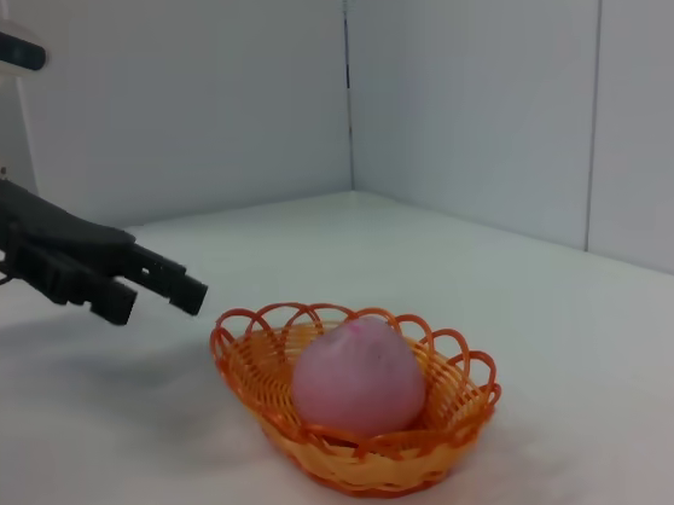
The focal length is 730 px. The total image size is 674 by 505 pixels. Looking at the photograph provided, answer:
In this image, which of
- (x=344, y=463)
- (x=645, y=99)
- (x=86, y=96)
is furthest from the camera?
(x=86, y=96)

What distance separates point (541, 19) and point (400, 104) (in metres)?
0.24

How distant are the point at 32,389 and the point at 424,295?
29.2 cm

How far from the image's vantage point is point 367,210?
876 mm

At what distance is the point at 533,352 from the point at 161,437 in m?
0.23

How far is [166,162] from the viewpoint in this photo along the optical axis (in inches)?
34.27

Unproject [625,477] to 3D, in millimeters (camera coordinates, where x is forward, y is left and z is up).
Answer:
(330, -129, -101)

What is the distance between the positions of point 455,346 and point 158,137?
51.7 cm

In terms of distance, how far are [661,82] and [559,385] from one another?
11.02 inches

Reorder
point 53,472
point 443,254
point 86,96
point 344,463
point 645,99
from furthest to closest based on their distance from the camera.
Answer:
point 86,96
point 443,254
point 645,99
point 53,472
point 344,463

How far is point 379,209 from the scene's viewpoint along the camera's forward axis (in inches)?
34.63

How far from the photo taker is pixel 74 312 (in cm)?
58.2

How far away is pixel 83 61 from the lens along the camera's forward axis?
804 millimetres

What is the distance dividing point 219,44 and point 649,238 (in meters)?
0.53

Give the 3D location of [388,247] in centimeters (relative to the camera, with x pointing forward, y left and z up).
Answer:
(71.6, -5.0, 0.5)

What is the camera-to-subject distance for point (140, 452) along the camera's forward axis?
372 mm

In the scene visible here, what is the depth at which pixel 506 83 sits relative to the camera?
714mm

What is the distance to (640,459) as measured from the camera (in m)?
0.34

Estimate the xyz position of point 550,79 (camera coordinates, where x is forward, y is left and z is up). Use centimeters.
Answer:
(66.5, -19.0, 15.5)

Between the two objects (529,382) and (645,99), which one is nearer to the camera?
(529,382)

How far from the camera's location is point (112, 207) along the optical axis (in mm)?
854

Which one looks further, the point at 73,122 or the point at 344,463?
the point at 73,122

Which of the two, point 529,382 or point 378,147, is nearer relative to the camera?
point 529,382
